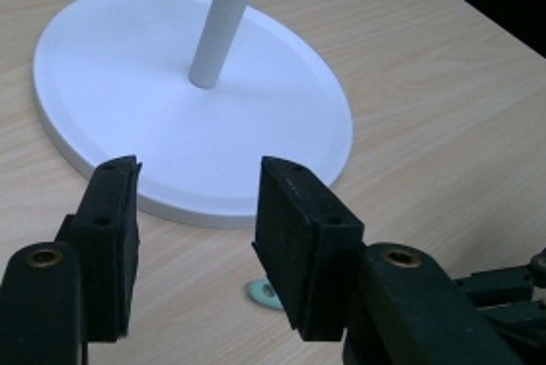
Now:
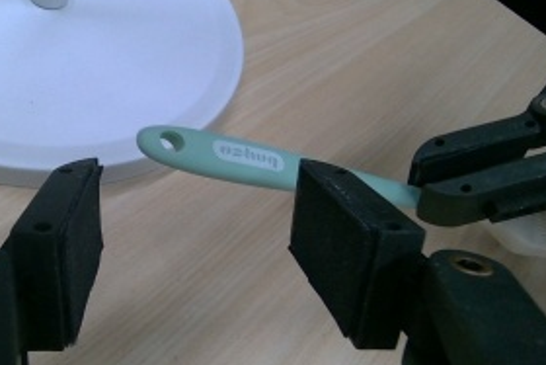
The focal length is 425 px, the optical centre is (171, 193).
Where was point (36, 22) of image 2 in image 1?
[193, 97]
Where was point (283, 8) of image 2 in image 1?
[384, 93]
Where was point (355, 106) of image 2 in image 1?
[447, 184]
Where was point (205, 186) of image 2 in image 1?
hidden
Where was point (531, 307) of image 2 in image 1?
on the gripper
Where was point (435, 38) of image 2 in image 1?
[526, 126]
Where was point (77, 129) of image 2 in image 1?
[225, 184]
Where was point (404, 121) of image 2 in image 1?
[492, 201]
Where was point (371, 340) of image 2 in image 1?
on the gripper
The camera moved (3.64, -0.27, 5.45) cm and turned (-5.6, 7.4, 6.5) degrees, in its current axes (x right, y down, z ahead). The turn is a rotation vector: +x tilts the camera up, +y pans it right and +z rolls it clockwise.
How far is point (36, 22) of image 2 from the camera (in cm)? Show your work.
In image 1: (193, 97)
Lens distortion: small
Corrected for the turn = (193, 97) rotated by (5.6, -7.4, -6.5) degrees = (124, 53)
Shift in x = 124 - 36 = 88 px
Pixels from centre = 124 - 171 = -47 px
Depth = (focal length · move right - pixels from centre · move ahead) / shift = (425 · 3.64 - (-47) · 5.45) / 88 = (1547 - (-256.15)) / 88 = 1803.15 / 88 = 20.5 cm
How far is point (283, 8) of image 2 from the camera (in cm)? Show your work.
In image 1: (384, 93)
Lens distortion: small
Corrected for the turn = (384, 93) rotated by (5.6, -7.4, -6.5) degrees = (310, 34)
Shift in x = 310 - 283 = 27 px
Pixels from centre = 310 - 171 = 139 px
Depth = (focal length · move right - pixels from centre · move ahead) / shift = (425 · 3.64 - 139 · 5.45) / 27 = (1547 - 757.55) / 27 = 789.45 / 27 = 29.2 cm
